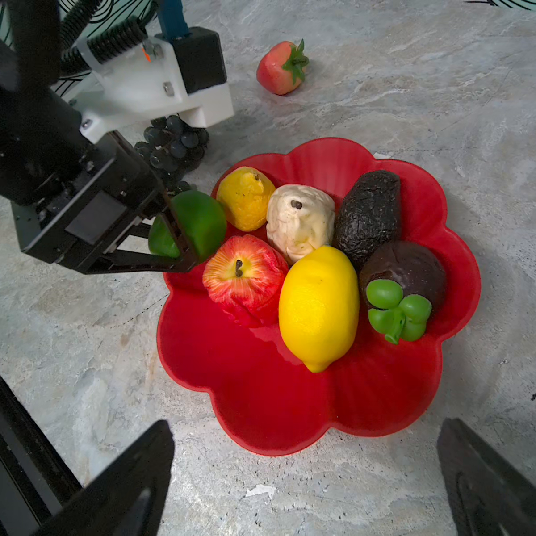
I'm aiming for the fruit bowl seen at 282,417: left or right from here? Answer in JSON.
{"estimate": "left"}
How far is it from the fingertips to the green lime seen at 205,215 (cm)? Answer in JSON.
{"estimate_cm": 18.9}
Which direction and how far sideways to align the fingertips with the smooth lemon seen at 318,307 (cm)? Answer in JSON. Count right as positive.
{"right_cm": 1.2}
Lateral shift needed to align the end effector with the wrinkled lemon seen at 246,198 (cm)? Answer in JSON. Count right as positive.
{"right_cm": -5.0}
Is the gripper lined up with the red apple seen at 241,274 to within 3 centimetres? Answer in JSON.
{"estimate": false}
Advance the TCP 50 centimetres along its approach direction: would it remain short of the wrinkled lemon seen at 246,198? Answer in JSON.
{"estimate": false}
